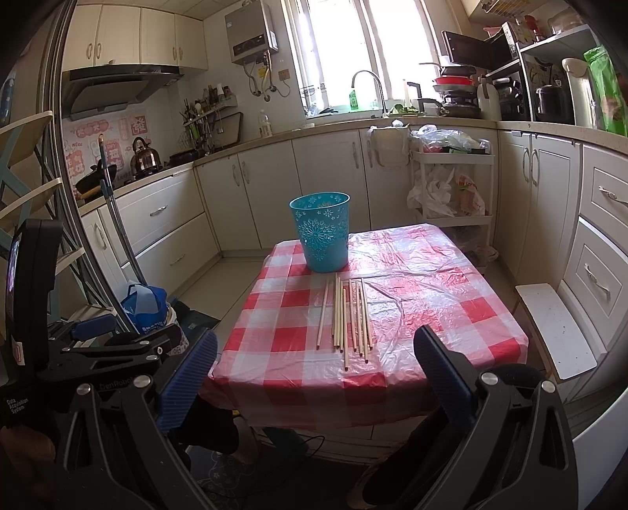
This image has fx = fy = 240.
**Question:** Can you tell how far the spot at pixel (377,213) is from the camera, in millimeters? No need to be exact. Number only.
**Answer:** 1284

**Question:** What's the depth of the spot at pixel (347,217) in this frame, in millimeters? No need to be exact. Number only.
**Answer:** 521

**Question:** depth check: the spot at pixel (163,379) vs the spot at pixel (170,93), which is farther
**Answer:** spot at pixel (170,93)

**Question:** I'd like the distance from the camera to the spot at pixel (234,181). Use millimeters. No need to be exact. Number only.
**Answer:** 1433

**Question:** Looking at this photo, what's the depth of the spot at pixel (314,130), in millimeters? No need to be exact. Number only.
**Answer:** 1145

**Question:** What's the straight distance from the spot at pixel (380,412) over to the spot at pixel (234,181), in millimeters? No need to be exact. Number only.
**Answer:** 1492

**Question:** So how far is the spot at pixel (347,217) from the spot at pixel (314,130), in millimeters? No need to be exact. Number only.
**Answer:** 868

